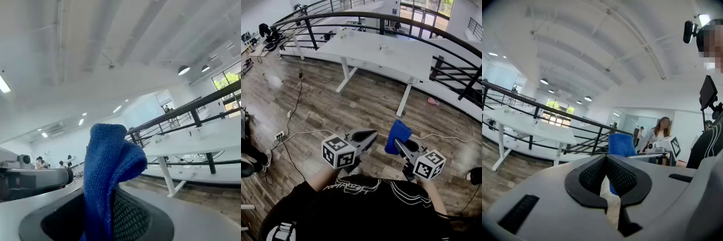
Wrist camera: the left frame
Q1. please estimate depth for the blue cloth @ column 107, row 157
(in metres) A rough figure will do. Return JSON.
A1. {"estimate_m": 0.1}

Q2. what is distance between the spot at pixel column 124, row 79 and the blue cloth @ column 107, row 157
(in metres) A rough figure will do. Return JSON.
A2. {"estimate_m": 5.3}

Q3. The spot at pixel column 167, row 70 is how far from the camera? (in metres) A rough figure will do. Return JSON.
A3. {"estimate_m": 6.5}

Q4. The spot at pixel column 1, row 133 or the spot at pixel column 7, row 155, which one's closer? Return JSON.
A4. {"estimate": "spot at pixel column 7, row 155"}

